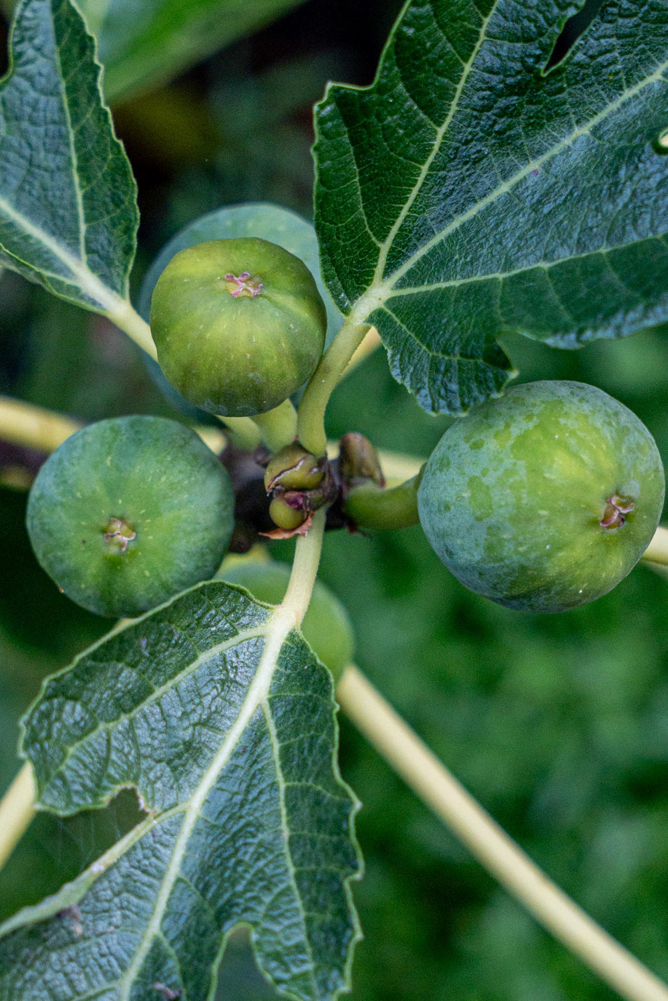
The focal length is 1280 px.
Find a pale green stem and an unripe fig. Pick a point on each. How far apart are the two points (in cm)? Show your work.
Pale green stem: at (326, 386), depth ≈ 23.4 cm
Unripe fig: at (129, 514), depth ≈ 23.4 cm
Gap in the image plane ≈ 4.3 cm
Depth gap = 23.4 − 23.4 = 0.0 cm
Straight-line distance = √(gap in the image plane² + depth gap²) = √(4.3² + 0.0²) = 4.3 cm
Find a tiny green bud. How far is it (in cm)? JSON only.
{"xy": [294, 470], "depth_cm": 24.3}
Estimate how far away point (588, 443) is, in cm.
21.4
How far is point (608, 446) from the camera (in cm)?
21.5
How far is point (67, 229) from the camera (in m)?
0.254
